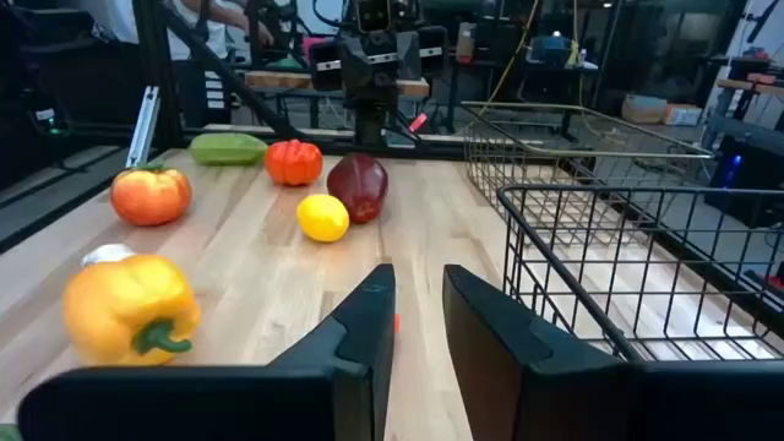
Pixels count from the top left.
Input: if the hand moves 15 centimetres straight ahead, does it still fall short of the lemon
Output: yes
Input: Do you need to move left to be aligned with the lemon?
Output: yes
